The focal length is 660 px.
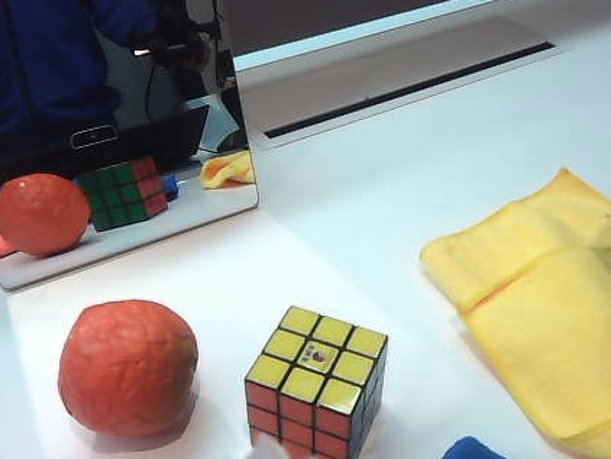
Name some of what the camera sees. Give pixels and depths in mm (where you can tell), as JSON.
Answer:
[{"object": "orange fruit", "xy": [131, 367], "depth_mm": 315}, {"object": "mirror", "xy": [60, 91]}]

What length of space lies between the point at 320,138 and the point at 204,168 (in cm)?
14.5

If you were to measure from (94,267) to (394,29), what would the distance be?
48.6 cm

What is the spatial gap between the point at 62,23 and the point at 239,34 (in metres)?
0.291

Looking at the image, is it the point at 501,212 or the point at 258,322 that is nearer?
the point at 258,322

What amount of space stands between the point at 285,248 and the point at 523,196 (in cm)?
20.0

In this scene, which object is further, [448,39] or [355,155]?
[448,39]

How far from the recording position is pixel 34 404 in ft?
1.229

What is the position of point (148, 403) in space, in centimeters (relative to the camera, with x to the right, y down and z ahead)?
(-7.8, 8.6, 32.3)

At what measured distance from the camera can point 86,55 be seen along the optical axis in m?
0.426

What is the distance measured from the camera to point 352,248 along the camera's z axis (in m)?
0.480

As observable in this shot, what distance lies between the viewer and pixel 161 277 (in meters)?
0.457

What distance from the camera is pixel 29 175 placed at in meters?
0.433

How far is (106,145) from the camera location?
1.480ft

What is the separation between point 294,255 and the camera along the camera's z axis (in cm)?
47.5

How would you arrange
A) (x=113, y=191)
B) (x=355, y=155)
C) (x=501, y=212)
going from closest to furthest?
1. (x=113, y=191)
2. (x=501, y=212)
3. (x=355, y=155)

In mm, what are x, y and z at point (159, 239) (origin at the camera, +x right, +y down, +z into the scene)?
(-108, 8, 489)

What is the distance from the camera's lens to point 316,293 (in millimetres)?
444
